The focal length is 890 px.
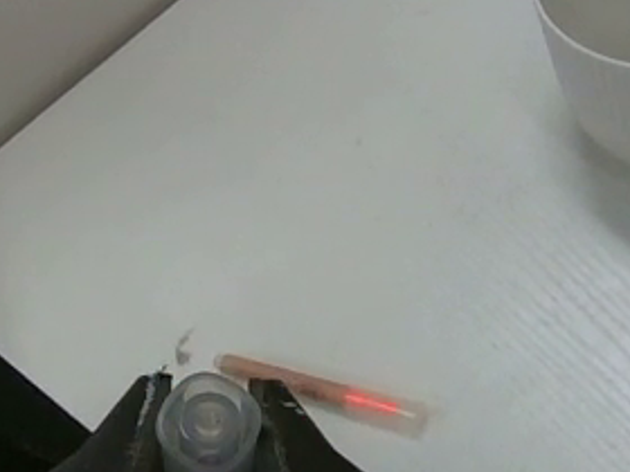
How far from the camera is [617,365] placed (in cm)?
39.2

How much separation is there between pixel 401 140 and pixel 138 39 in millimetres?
265

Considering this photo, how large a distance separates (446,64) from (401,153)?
6.5 centimetres

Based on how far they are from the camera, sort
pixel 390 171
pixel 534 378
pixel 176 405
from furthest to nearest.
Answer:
pixel 390 171
pixel 534 378
pixel 176 405

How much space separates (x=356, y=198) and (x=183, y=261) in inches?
4.36

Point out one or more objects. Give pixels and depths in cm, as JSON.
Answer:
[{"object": "thin red pen", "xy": [318, 389], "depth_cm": 43.8}]

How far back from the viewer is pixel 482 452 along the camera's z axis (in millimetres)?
392

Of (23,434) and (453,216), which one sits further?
(453,216)

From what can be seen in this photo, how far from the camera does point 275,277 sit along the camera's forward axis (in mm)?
493

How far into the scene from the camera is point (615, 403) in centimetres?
38.3

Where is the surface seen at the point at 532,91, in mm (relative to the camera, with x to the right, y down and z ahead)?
(115, -77, 494)

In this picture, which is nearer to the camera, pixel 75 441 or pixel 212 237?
pixel 75 441

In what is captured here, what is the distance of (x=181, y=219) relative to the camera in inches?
21.60

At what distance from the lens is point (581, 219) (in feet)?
1.44

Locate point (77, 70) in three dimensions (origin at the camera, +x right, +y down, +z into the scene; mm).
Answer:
(-187, -130, 687)

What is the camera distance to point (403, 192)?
0.49 meters

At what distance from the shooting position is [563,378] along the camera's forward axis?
397mm

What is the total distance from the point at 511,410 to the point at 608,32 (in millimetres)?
172
